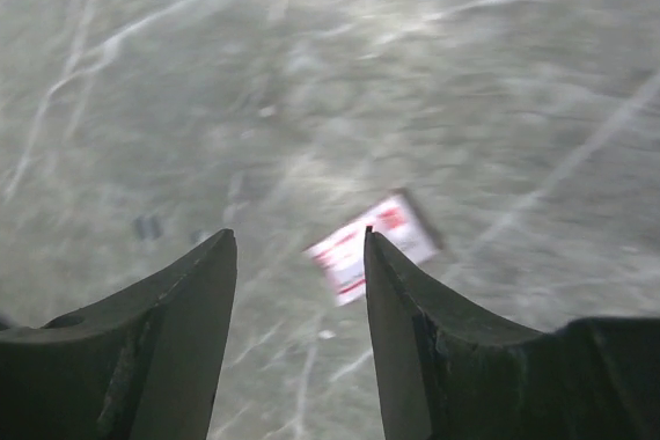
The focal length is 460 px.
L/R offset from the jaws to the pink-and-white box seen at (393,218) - right: 1.8 in
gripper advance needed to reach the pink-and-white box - 2.4 in
